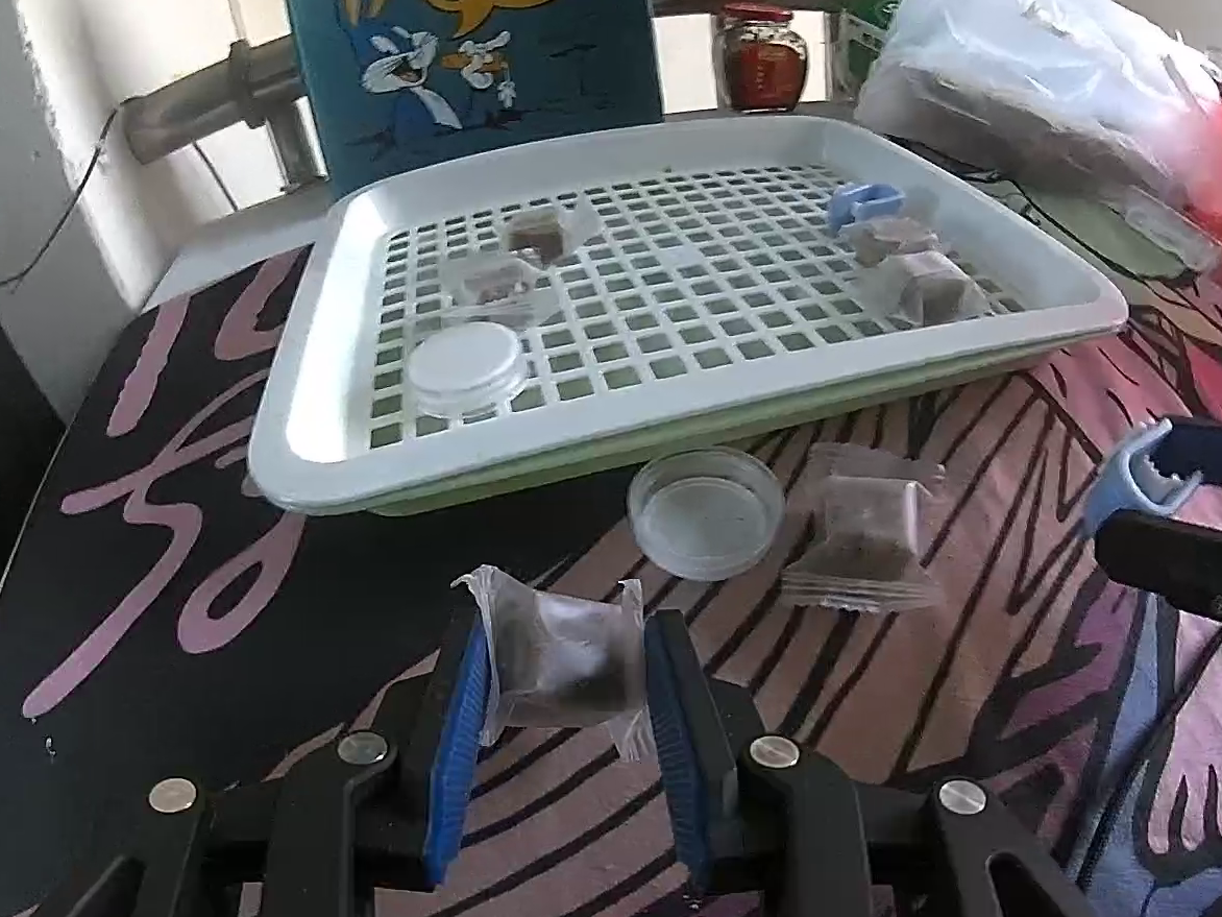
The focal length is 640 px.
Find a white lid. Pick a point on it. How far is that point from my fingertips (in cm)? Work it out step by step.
Where the fingertips would meet: at (560, 629), depth ~ 13.1 cm
White lid: at (462, 371), depth ~ 20.1 cm
Forward = object depth - fingertip depth = 20.1 - 13.1 = 7.0 cm
Right of the fingertips ~ -3.1 cm
Down from the fingertips ~ -6.3 cm
Total distance = sqrt(forward**2 + right**2 + down**2) = sqrt(7.0**2 + (-3.1)**2 + (-6.3)**2) = 9.9 cm
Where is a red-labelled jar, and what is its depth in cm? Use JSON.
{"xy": [757, 47], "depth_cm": 44.5}
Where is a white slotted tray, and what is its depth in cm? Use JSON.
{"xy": [711, 296], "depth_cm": 23.7}
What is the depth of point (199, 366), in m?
0.279
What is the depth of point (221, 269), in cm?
38.1
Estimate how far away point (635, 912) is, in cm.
10.4
